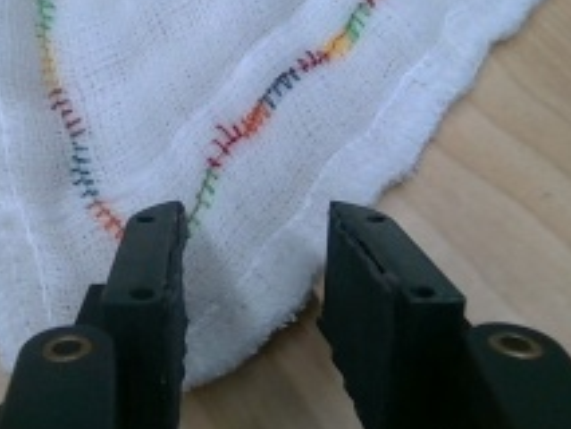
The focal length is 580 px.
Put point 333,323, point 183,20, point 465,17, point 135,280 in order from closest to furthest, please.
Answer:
1. point 135,280
2. point 333,323
3. point 183,20
4. point 465,17

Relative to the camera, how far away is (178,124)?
0.351ft

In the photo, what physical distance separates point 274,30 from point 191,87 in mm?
32

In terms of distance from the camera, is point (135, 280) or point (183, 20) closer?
point (135, 280)

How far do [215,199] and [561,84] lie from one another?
9.2 cm

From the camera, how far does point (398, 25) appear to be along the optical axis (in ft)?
0.459

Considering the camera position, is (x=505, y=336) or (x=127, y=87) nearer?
(x=505, y=336)

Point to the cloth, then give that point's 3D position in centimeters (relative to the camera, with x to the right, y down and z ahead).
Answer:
(215, 49), at (-1.4, -3.3, 11.7)

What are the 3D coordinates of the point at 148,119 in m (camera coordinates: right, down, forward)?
(-0.026, -0.018, 0.107)

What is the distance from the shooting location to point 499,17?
0.147 metres

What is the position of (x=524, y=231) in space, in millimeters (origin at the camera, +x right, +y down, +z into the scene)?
(49, 4, 129)

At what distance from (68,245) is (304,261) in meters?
0.040

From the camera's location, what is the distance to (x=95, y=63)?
0.364 feet

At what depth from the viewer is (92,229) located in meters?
0.096

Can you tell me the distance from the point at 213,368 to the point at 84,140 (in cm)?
4.7

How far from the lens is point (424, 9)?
0.143m

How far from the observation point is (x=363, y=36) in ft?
0.449

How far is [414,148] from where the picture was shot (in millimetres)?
130
